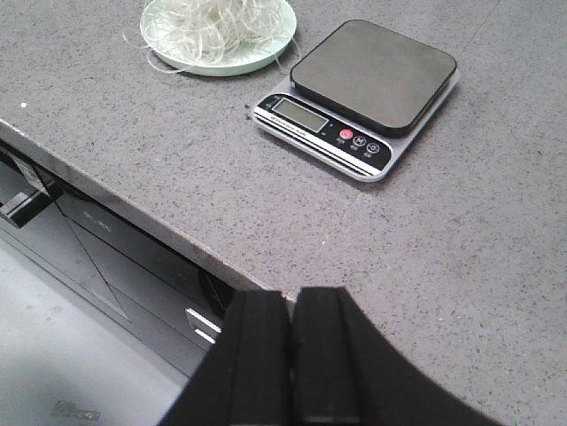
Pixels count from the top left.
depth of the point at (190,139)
approximately 43.2cm

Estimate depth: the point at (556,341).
approximately 32.4cm

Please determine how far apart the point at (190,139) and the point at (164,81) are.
approximately 9.7cm

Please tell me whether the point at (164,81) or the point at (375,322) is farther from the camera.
the point at (164,81)

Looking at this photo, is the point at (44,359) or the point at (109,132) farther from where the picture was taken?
the point at (44,359)

